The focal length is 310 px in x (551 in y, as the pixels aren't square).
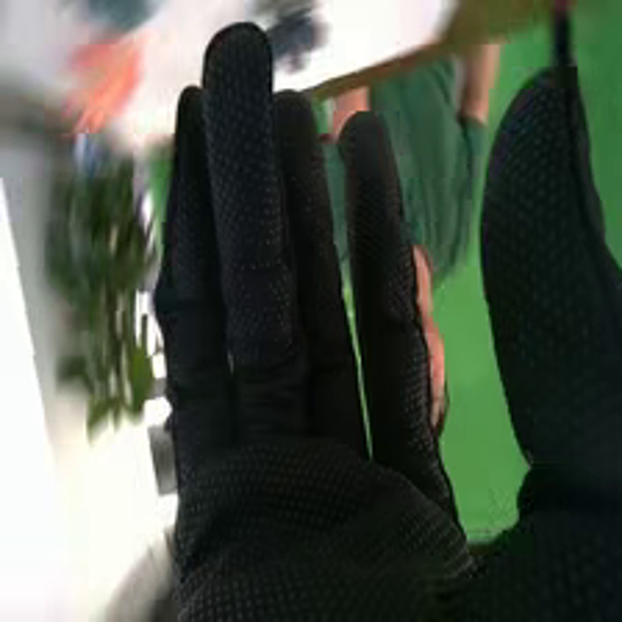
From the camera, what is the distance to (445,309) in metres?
1.06

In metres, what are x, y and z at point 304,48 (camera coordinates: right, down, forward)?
(-0.006, -0.086, 0.183)

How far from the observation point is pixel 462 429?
3.678ft

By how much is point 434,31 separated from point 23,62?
28.4 cm

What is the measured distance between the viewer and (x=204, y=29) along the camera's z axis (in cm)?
19.0

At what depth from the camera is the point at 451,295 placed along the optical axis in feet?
3.47

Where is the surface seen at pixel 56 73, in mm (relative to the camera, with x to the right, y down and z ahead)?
(-155, -80, 188)

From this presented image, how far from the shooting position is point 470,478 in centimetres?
114.4

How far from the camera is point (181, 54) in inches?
8.13

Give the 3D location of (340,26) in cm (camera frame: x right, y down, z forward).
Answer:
(1.8, -11.2, 22.1)

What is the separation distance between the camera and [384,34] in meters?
0.25

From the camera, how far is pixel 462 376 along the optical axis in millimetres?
1095

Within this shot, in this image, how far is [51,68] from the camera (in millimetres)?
182
